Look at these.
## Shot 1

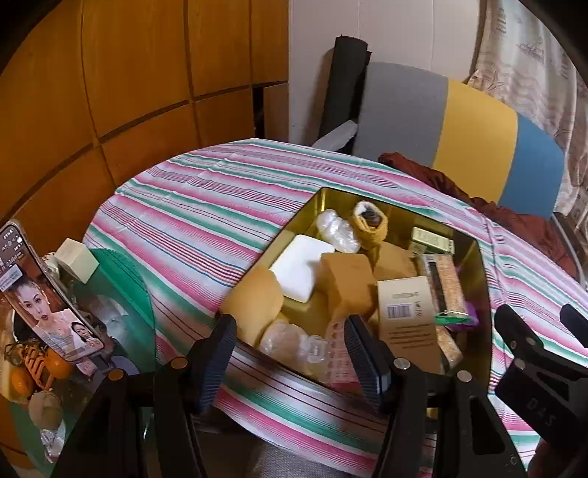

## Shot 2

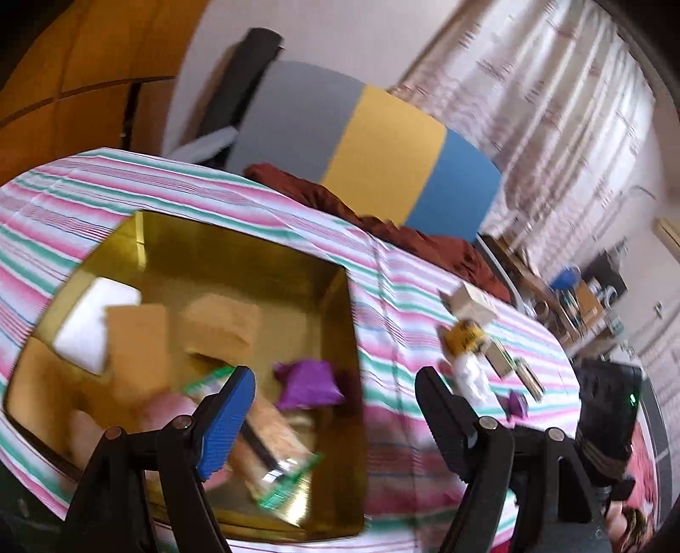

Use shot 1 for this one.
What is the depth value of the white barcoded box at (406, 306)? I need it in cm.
About 17.4 centimetres
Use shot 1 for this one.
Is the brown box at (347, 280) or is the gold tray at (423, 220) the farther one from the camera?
The gold tray
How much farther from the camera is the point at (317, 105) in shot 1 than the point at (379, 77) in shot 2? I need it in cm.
36.8 centimetres
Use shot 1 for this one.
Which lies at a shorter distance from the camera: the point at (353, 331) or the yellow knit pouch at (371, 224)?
The point at (353, 331)
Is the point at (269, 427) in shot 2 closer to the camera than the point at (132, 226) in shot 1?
Yes
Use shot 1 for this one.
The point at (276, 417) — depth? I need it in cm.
About 16.4 centimetres
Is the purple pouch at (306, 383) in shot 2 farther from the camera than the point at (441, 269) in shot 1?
No
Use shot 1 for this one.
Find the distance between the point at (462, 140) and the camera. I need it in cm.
About 71.4 centimetres
